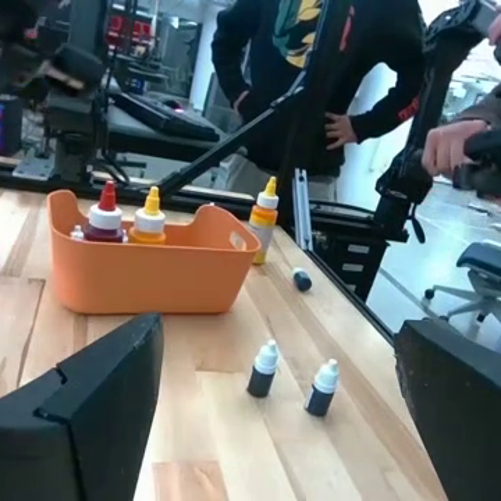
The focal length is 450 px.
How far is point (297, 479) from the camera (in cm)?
31.6
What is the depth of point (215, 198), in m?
0.832
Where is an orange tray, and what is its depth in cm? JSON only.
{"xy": [178, 277], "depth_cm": 44.1}
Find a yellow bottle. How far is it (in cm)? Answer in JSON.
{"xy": [262, 221], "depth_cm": 65.3}
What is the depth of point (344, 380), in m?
0.431
